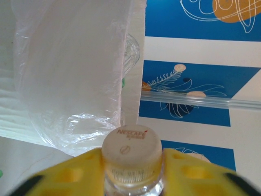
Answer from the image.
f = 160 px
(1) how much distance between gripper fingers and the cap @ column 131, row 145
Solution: around 1.2 cm
